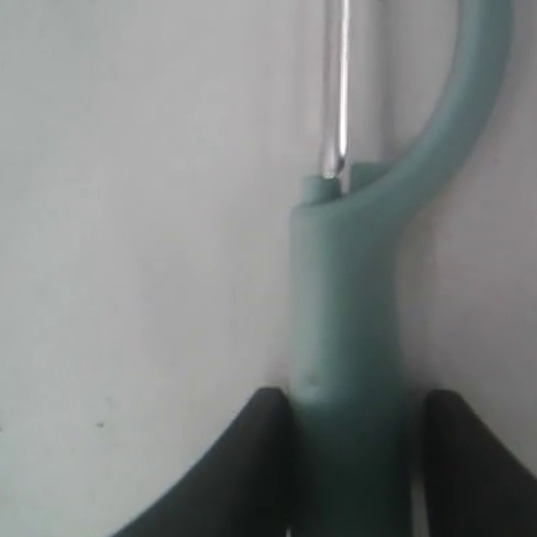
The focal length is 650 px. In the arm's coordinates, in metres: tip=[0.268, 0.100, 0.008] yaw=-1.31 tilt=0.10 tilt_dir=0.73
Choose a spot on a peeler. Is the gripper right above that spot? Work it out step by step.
Peeler: pixel (345, 309)
Where the gripper would land: (351, 439)
Offset right in the image ≈ -0.001 m
Offset up in the image ≈ 0.029 m
Image right, in the arm's axes = (cos(yaw), sin(yaw)) = (cos(-1.31), sin(-1.31)) = (0.258, -0.966)
Image up, in the arm's axes = (-sin(yaw), cos(yaw)) = (0.966, 0.258)
Move = offset right * image right + offset up * image up = -0.001 * (0.258, -0.966) + 0.029 * (0.966, 0.258) = (0.028, 0.008) m
Target = tip + move = (0.268, 0.100) + (0.028, 0.008) = (0.296, 0.108) m
Length of the move = sqrt(0.028^2 + 0.008^2) = 0.029 m
Lined up (within 0.02 m)? 0.029 >= 0.02, so no
